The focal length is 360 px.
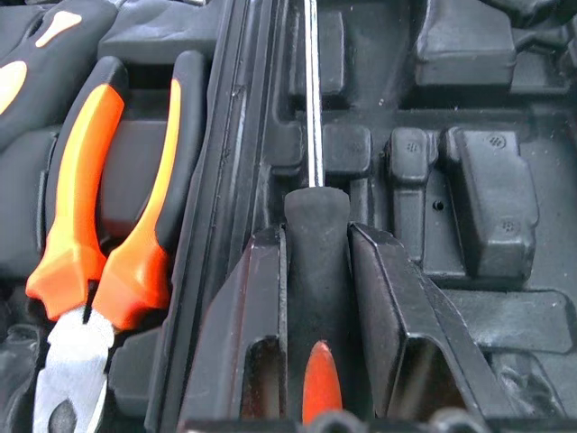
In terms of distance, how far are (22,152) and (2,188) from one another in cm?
1.5

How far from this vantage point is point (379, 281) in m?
0.071

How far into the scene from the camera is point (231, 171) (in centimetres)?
11.0

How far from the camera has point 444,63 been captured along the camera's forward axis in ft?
0.398

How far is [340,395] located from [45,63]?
0.162 metres

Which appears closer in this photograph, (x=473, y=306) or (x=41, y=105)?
(x=473, y=306)

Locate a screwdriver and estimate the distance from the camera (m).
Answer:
(312, 107), 0.120 m

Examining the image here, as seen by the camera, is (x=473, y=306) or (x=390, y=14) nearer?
(x=473, y=306)

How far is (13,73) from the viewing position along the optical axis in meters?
0.141

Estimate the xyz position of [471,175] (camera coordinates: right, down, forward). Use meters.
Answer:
(0.055, -0.013, 0.106)

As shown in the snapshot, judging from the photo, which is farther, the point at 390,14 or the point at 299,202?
the point at 390,14

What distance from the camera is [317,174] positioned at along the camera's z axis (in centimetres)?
11.1

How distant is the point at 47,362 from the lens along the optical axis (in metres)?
0.101

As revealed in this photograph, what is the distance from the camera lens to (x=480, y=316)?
0.097m

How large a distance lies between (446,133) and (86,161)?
12.2 centimetres

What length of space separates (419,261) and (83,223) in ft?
0.348

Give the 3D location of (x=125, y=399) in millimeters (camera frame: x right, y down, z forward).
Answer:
(-43, 48, 94)

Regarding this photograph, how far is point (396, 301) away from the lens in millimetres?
64
